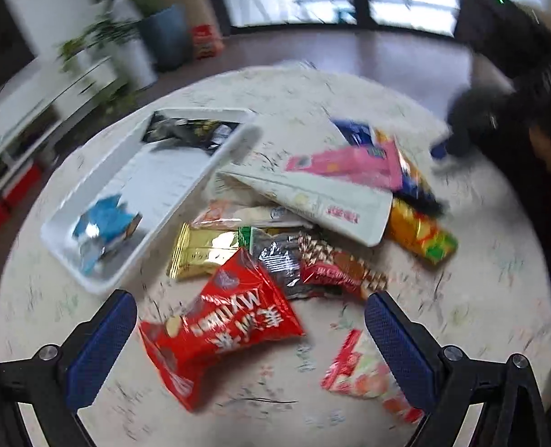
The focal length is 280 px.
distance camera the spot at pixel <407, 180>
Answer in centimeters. 20.8 cm
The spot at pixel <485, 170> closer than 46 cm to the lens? Yes
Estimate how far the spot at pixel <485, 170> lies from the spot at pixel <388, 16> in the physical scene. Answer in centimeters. 240.9 cm
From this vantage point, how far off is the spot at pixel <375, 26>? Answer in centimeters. 175.2 cm
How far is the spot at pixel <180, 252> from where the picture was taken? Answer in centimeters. 23.3 cm
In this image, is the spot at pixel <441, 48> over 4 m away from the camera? No
